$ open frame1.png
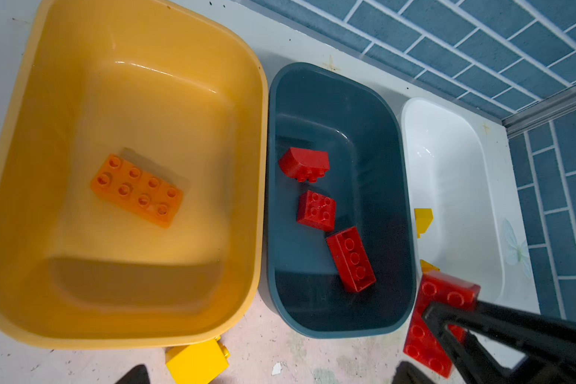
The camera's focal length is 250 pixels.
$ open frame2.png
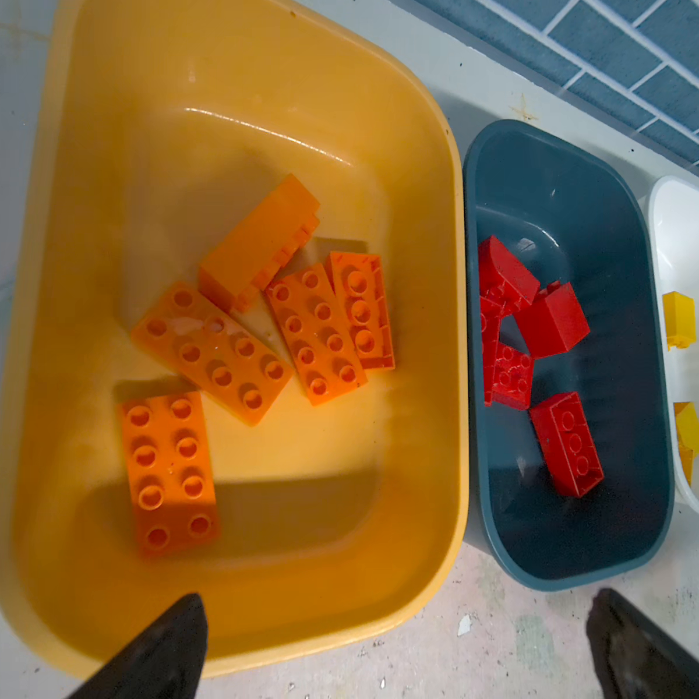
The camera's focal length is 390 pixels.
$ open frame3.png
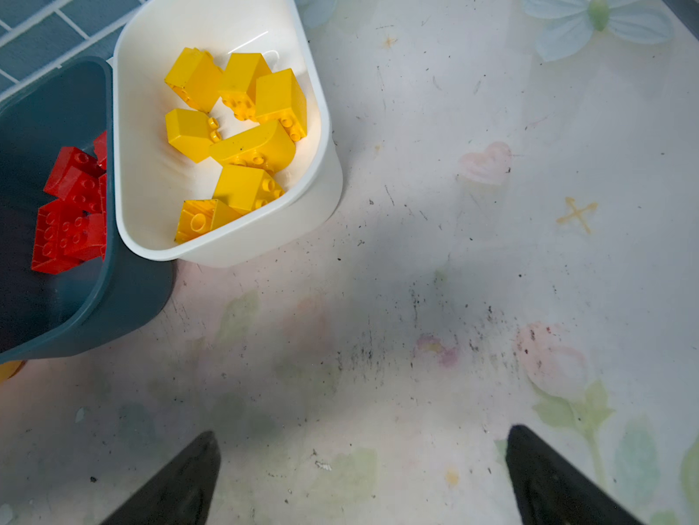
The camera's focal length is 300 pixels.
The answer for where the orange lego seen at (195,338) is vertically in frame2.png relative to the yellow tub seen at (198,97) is down.
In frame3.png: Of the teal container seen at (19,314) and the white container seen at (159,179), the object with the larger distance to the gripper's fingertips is the teal container.
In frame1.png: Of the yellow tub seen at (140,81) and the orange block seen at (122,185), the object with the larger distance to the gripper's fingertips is the yellow tub.
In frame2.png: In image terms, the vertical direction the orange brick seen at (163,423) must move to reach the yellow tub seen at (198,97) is up.
